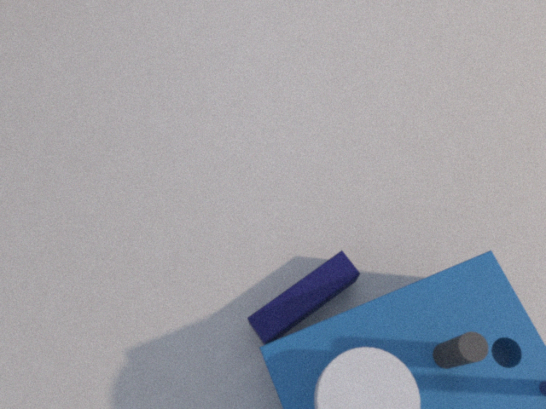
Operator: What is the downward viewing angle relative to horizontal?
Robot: Approx. 70°.
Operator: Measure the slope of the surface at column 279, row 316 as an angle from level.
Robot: Approx. 0°.
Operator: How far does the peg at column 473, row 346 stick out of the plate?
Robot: Approx. 37 millimetres.
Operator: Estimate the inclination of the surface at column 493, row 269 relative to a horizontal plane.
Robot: Approx. 0°.
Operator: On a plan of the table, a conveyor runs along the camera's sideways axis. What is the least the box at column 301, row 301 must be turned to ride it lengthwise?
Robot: Approx. 36°.
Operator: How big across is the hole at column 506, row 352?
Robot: Approx. 13 millimetres.
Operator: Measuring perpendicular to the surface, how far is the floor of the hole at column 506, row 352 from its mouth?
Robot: Approx. 14 millimetres.
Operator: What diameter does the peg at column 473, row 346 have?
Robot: Approx. 11 millimetres.
